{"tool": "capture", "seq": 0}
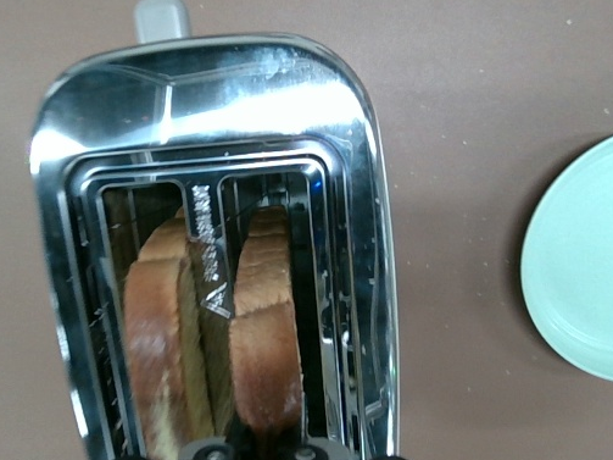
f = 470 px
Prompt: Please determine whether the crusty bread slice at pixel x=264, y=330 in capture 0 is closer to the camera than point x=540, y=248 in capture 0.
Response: Yes.

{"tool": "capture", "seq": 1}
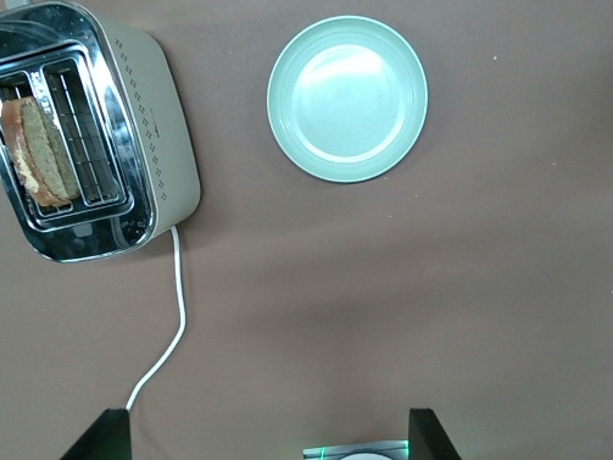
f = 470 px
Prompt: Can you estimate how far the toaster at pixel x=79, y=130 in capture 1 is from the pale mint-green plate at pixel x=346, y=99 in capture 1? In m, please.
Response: 0.314 m.

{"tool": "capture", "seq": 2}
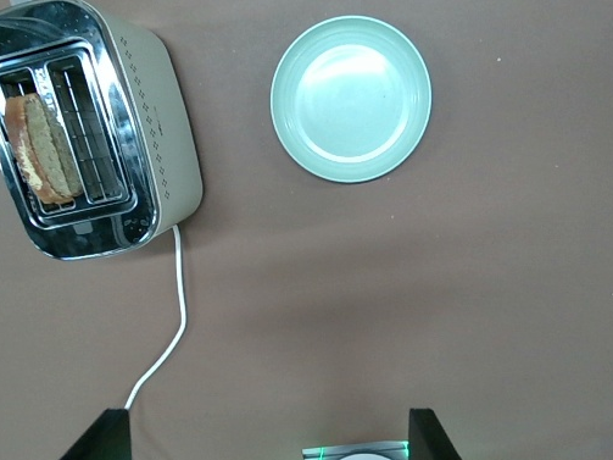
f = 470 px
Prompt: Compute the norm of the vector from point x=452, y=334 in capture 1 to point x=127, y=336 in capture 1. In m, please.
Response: 0.485 m.

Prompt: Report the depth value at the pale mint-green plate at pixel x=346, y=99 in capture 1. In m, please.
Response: 0.602 m.

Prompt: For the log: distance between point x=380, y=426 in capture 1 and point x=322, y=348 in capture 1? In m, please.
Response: 0.158 m.

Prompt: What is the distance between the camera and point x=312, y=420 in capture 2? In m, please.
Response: 0.724 m.

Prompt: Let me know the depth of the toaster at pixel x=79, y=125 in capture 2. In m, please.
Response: 0.469 m.

